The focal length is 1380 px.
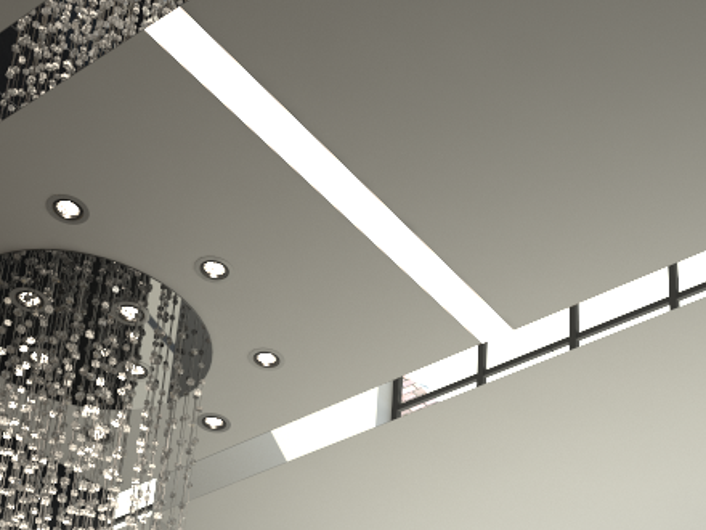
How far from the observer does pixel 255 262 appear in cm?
709

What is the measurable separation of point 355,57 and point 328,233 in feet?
3.43

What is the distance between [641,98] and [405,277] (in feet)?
5.08

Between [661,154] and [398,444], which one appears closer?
[661,154]

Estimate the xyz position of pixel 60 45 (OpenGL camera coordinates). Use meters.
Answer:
(-1.14, 0.81, -6.21)

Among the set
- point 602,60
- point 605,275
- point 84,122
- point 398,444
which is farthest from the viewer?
point 398,444

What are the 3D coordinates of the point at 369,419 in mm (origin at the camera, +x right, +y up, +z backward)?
(83, -854, -8024)

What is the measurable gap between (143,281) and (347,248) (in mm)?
1053

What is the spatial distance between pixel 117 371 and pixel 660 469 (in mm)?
3156

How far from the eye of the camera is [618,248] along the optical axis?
6.79 meters

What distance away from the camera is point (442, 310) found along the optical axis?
7.24m

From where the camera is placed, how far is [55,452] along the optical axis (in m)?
6.96

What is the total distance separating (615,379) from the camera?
24.8 ft

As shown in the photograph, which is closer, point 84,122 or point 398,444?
point 84,122

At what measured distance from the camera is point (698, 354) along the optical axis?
7.33 metres

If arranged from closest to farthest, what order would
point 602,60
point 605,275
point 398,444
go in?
1. point 602,60
2. point 605,275
3. point 398,444

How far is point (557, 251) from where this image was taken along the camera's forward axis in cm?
684

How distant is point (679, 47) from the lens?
5.89m

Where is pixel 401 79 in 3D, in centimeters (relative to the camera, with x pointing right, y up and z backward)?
(22, 73, -616)

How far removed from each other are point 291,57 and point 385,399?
7.65 ft

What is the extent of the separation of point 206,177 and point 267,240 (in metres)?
0.45

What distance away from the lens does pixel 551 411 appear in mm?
7826

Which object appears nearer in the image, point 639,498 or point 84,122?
point 84,122
